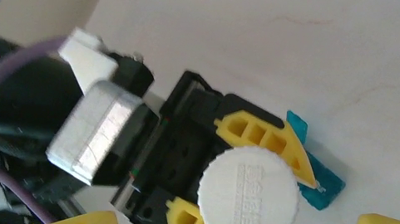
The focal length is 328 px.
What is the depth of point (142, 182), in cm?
18.7
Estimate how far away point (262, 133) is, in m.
0.19
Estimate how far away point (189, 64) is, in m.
0.50
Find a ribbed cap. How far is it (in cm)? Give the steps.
Pixel: (246, 198)
Edges: (197, 198), (299, 198)
Size in pixels = 299 − 197 = 102 px
Actual size ≈ 4.0 cm
Depth = focal length × actual size / size in pixels = 328 × 4.0 / 102 = 12.9 cm
